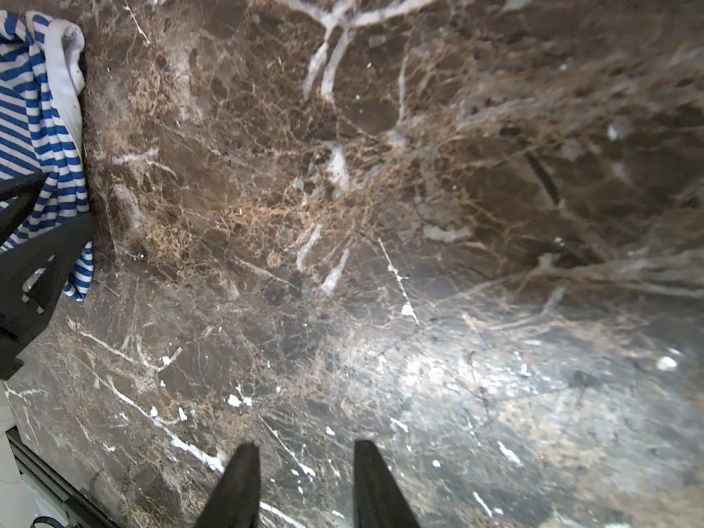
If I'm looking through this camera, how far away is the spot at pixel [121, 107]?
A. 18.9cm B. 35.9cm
A
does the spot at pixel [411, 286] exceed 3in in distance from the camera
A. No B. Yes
B
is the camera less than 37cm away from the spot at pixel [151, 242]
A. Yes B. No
A
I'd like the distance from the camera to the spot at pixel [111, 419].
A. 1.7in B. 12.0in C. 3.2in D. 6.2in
B
